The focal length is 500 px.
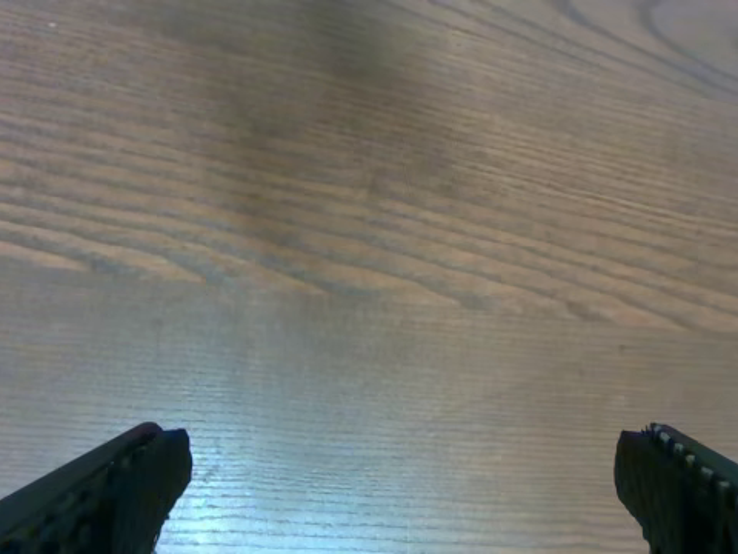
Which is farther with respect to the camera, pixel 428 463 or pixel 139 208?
pixel 428 463

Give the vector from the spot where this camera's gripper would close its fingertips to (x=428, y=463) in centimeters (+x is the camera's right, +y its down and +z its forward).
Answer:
(3.2, 8.6, 22.3)

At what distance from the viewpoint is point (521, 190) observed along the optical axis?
344mm

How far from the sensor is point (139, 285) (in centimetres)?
29.4

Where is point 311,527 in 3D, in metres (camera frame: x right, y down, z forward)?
(-0.034, 0.150, 0.302)

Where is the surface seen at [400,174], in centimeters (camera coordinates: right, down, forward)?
(2.1, -6.7, 32.8)

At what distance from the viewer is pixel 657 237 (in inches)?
14.30

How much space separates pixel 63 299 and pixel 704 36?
0.500 metres

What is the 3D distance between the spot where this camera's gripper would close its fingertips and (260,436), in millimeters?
225

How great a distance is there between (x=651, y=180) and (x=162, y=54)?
1.145ft

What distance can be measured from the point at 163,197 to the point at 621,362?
32.6 centimetres

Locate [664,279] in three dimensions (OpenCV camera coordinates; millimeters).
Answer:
(225, 2, 362)

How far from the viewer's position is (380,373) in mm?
316

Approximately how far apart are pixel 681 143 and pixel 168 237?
0.380 m

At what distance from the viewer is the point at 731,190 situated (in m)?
0.381

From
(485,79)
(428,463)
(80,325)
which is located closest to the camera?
(80,325)

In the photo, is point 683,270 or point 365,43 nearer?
point 365,43

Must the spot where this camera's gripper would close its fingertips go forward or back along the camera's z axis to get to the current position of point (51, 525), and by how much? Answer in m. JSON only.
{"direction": "back", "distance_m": 0.025}

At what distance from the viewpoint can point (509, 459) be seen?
1.078 feet

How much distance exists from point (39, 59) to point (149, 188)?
92 millimetres

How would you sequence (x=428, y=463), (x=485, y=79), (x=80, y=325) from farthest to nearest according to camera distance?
(x=485, y=79) > (x=428, y=463) > (x=80, y=325)

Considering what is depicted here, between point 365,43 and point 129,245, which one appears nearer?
point 129,245

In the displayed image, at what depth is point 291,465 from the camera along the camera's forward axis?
11.89 inches

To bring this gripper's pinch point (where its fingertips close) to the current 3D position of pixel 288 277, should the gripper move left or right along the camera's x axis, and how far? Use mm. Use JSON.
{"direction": "left", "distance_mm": 55}

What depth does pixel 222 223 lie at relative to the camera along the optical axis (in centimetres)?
30.5

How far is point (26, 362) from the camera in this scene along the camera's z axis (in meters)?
0.280

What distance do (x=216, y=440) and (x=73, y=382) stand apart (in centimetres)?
8.3
